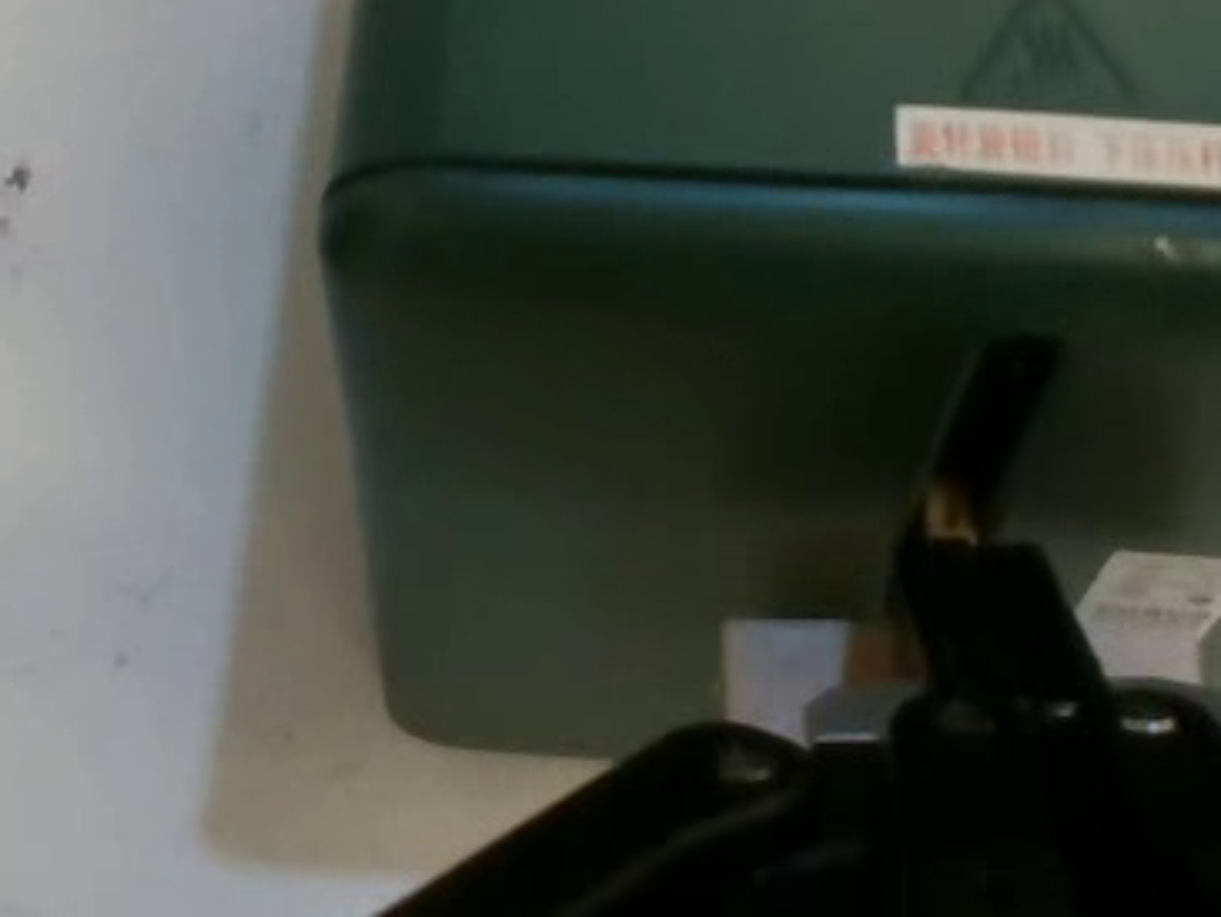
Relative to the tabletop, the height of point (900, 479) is 12.6 cm.
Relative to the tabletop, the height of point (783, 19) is 16.8 cm.
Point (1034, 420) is 14.1 cm above the tabletop.
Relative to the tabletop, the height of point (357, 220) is 16.1 cm.
